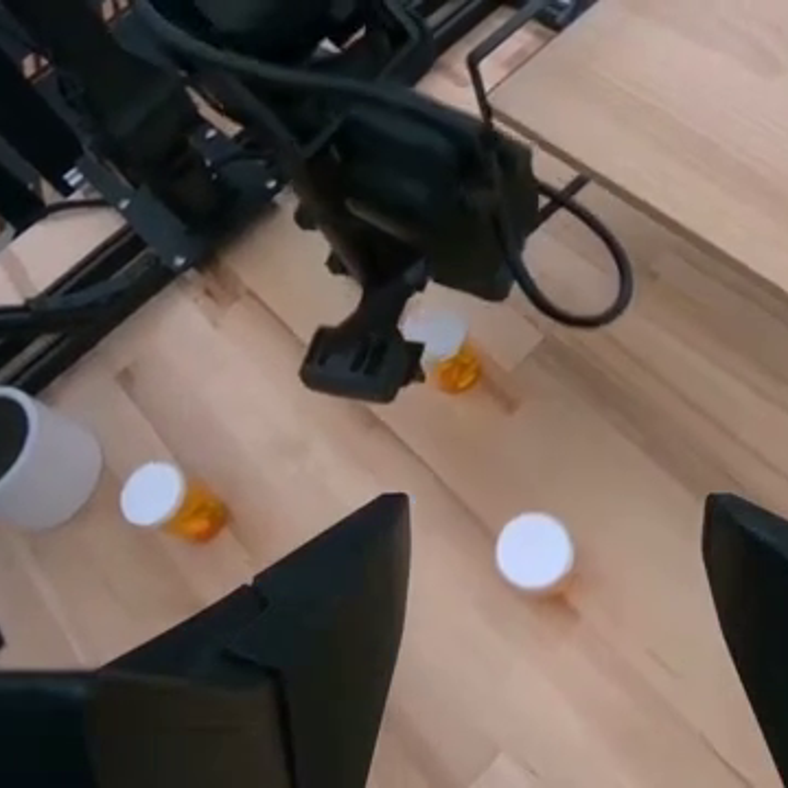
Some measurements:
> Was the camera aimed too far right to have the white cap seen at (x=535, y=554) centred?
No.
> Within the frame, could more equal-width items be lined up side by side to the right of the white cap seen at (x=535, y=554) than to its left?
No.
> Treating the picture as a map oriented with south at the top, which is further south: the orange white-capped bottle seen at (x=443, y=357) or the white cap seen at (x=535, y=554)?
The orange white-capped bottle.
